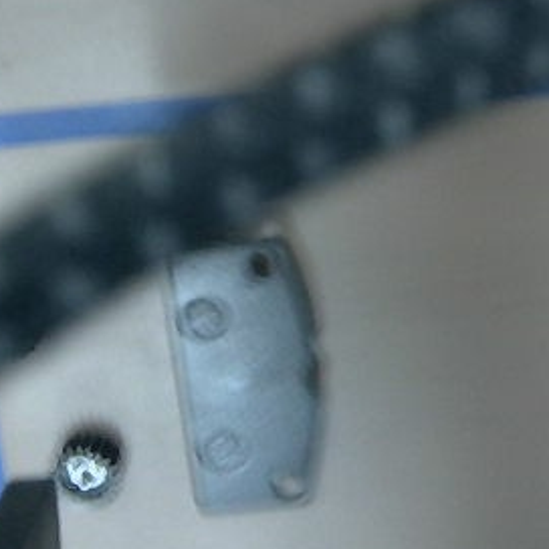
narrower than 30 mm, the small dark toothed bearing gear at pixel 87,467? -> yes
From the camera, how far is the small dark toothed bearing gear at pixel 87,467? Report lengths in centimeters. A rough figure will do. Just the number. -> 29
